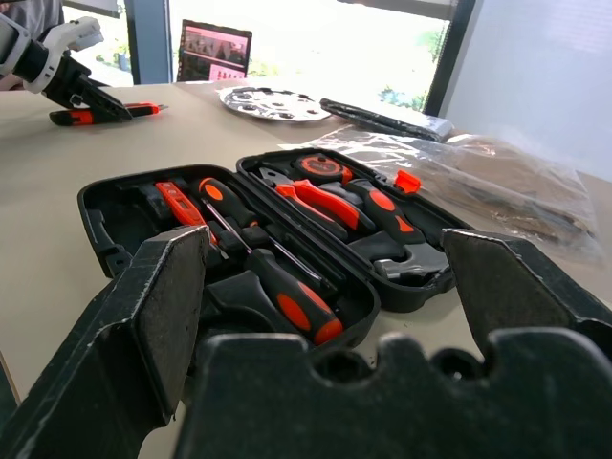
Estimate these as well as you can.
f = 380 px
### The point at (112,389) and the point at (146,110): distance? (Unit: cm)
55.0cm.

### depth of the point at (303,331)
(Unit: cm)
22.6cm.

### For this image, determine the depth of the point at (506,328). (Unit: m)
0.072m.

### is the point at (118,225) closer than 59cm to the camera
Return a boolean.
True

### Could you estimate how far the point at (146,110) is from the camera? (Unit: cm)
53.7cm.

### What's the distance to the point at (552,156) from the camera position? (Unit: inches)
23.3in.

